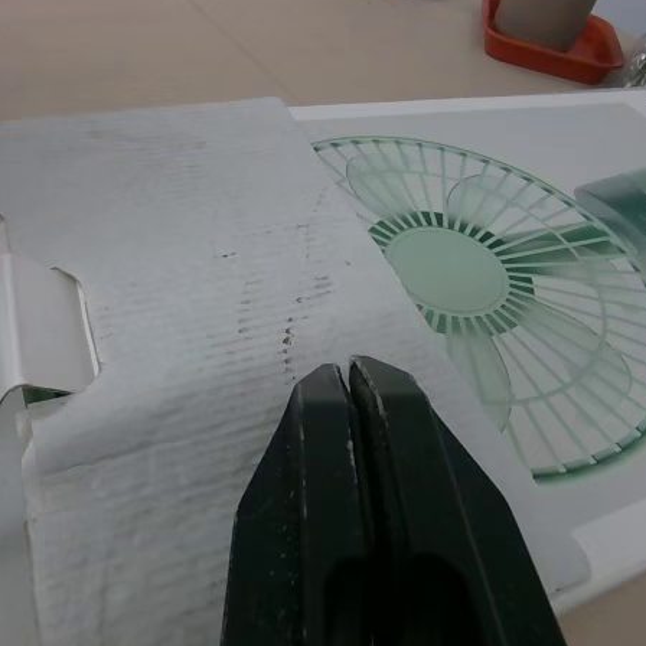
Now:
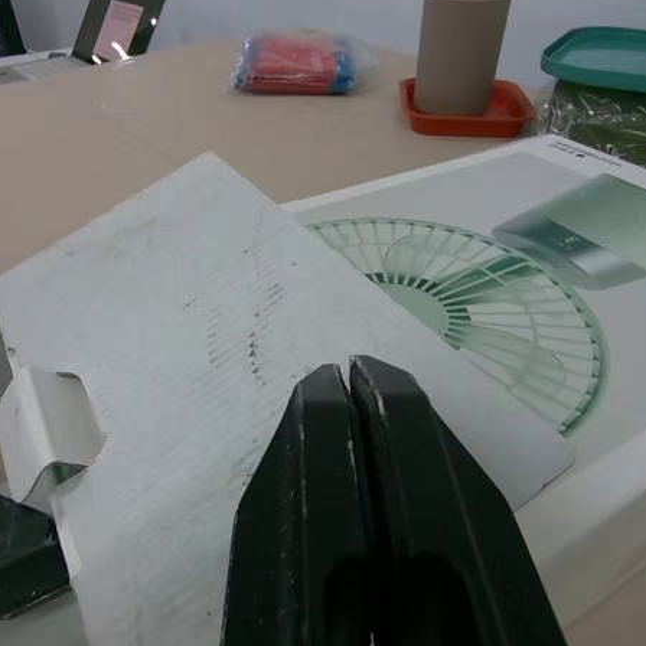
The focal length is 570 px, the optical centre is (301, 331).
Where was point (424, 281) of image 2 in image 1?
[489, 235]
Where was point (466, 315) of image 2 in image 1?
[530, 286]
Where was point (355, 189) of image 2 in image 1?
[425, 106]
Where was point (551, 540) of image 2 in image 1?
[587, 581]
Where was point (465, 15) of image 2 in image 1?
out of view
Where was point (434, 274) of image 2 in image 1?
[502, 229]
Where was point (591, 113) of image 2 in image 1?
out of view
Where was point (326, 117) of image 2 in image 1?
[395, 15]
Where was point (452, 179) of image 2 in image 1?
[537, 118]
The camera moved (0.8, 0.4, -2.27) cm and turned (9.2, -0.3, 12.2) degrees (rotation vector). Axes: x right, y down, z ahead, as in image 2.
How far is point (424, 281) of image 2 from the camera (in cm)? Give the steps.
Same point in image 1: (489, 235)
Lens distortion: small
Without the rotation = (489, 235) rotated by (-9.2, 0.3, -12.2) degrees = (474, 290)
Shift in x = 474 - 424 = 50 px
Pixels from centre = 474 - 301 = 173 px
Depth = (focal length · move right - pixels from centre · move ahead) / shift = (570 · 0.8 - 173 · (-2.27)) / 50 = (456 - (-392.71)) / 50 = 848.71 / 50 = 17.0 cm
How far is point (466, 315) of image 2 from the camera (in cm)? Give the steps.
Same point in image 1: (530, 286)
Lens distortion: small
Without the rotation = (530, 286) rotated by (-9.2, 0.3, -12.2) degrees = (527, 329)
Shift in x = 527 - 466 = 61 px
Pixels from centre = 527 - 301 = 226 px
Depth = (focal length · move right - pixels from centre · move ahead) / shift = (570 · 0.8 - 226 · (-2.27)) / 61 = (456 - (-513.02)) / 61 = 969.02 / 61 = 15.9 cm
